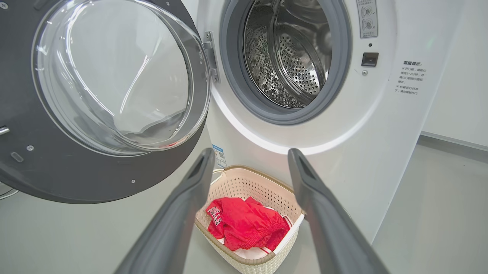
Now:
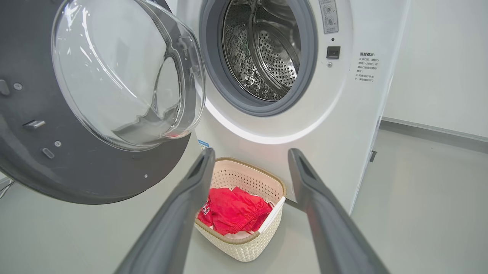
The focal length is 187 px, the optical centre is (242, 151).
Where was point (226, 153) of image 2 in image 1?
[240, 161]
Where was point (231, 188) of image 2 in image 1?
[244, 198]
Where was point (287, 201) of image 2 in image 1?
[305, 217]
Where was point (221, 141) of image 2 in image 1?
[236, 148]
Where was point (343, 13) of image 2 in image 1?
[385, 15]
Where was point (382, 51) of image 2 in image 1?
[429, 61]
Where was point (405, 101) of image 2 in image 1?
[435, 112]
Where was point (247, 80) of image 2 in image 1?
[265, 84]
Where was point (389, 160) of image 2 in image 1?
[416, 176]
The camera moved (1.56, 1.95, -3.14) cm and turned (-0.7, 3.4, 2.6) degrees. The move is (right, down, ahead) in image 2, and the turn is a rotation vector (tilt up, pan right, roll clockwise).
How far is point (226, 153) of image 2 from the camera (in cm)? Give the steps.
Match in image 1: (240, 161)
Lens distortion: small
With the camera's turn undone = (240, 161) rotated by (0.7, -3.4, -2.6) degrees = (229, 159)
Shift in y = 159 - 153 = 6 px, too small to triangulate
Estimated depth ≈ 68.1 cm
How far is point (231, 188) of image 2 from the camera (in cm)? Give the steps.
Match in image 1: (244, 198)
Lens distortion: small
With the camera's turn undone = (244, 198) rotated by (0.7, -3.4, -2.6) degrees = (235, 196)
Shift in y = 196 - 188 = 8 px, too small to triangulate
Estimated depth ≈ 66.2 cm
